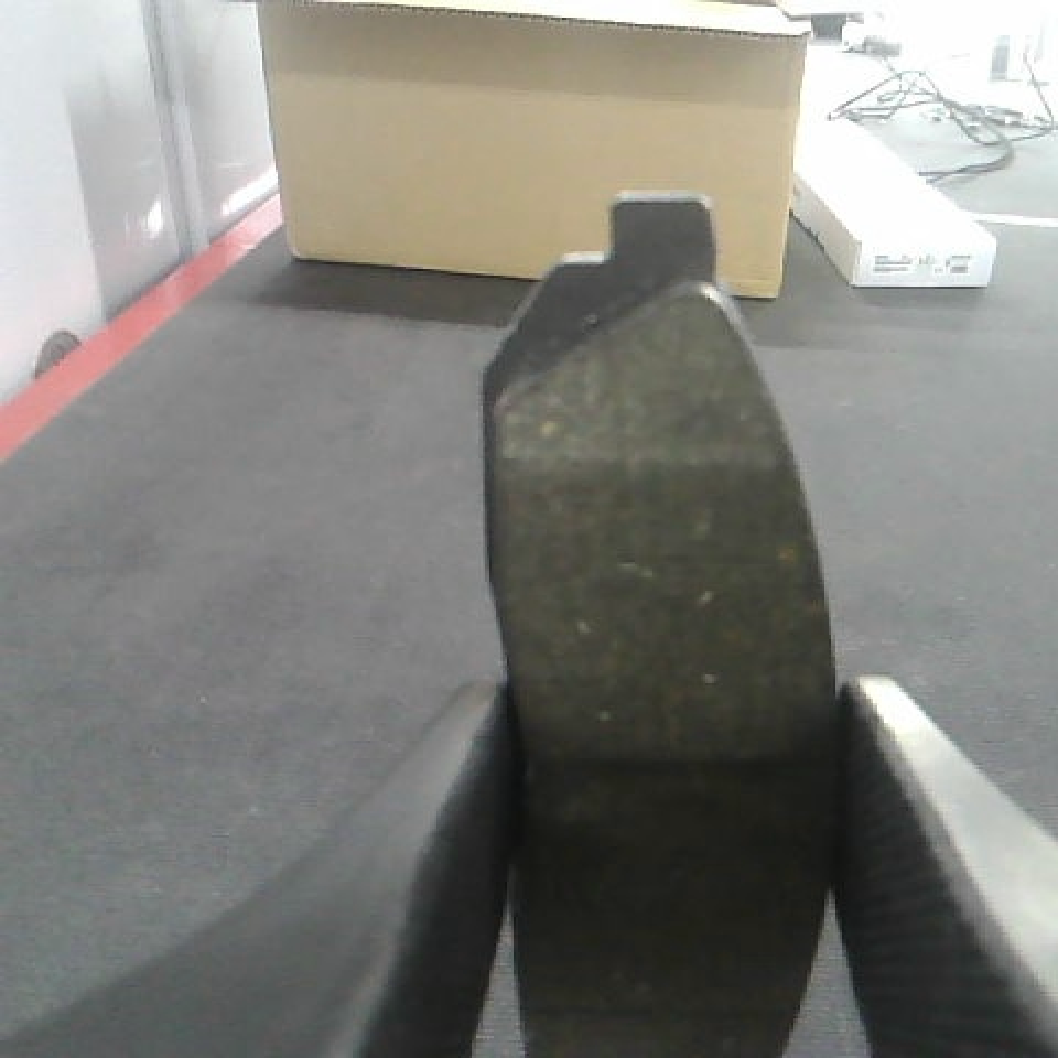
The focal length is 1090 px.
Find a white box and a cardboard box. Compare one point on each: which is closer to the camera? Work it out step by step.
White box: pixel (893, 221), depth ≈ 109.2 cm
Cardboard box: pixel (530, 144), depth ≈ 93.9 cm
Compare the depths: 93.9 < 109.2
Answer: cardboard box
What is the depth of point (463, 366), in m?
0.827
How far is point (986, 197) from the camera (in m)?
1.406
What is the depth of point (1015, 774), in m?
0.475
